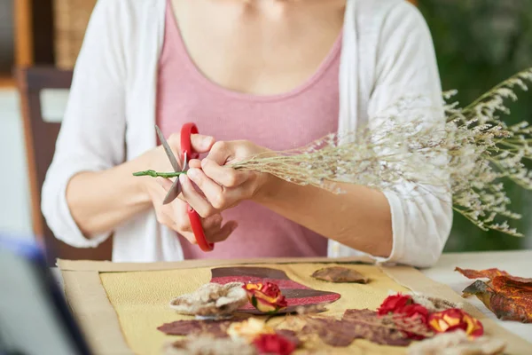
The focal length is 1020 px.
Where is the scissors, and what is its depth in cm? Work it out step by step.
Location: (177, 184)
Endpoints: (183, 125), (201, 249)
Size in the image = √((201 − 183)² + (249 − 125)²) = 125 px
True size ≈ 14.5 cm
Depth = focal length × true size / size in the image = 1020 × 14.5 / 125 = 118.3 cm
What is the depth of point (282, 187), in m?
1.219
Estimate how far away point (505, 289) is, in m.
1.107
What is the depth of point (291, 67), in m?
1.470
